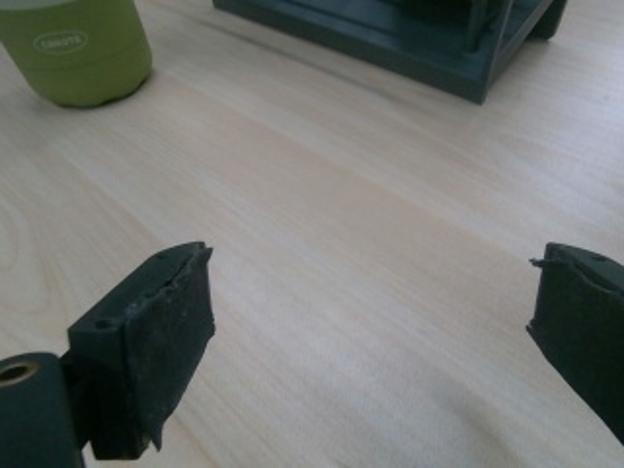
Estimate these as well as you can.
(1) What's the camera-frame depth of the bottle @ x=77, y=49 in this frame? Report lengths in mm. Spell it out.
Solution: Two hundred nineteen millimetres.
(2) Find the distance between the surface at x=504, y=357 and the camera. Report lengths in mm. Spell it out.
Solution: One hundred thirty-one millimetres.
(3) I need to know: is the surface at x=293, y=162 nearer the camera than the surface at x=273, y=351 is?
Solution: Nope.
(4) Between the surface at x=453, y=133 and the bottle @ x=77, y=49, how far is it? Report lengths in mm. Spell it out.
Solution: One hundred ninety-five millimetres.
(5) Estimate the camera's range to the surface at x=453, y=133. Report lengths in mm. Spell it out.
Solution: Two hundred seven millimetres.
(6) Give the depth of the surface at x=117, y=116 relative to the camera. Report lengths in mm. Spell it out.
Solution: Two hundred thirty-nine millimetres.
